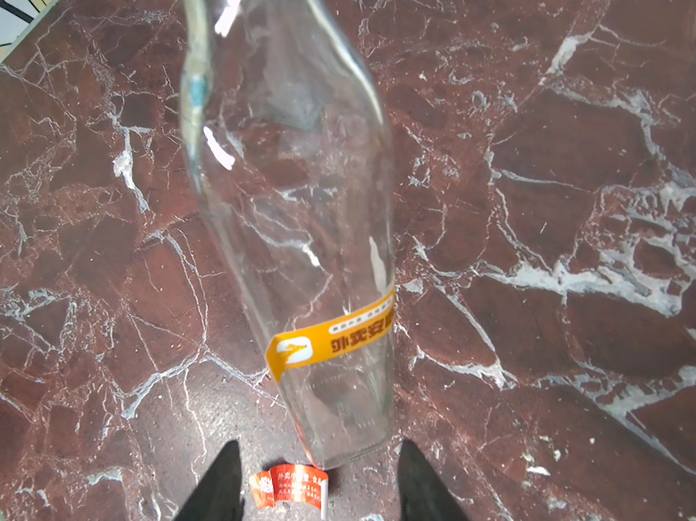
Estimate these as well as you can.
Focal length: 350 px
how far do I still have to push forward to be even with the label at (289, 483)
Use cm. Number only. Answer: 8.8
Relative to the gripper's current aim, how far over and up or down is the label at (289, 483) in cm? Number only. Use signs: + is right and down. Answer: (-2.0, 14.7)
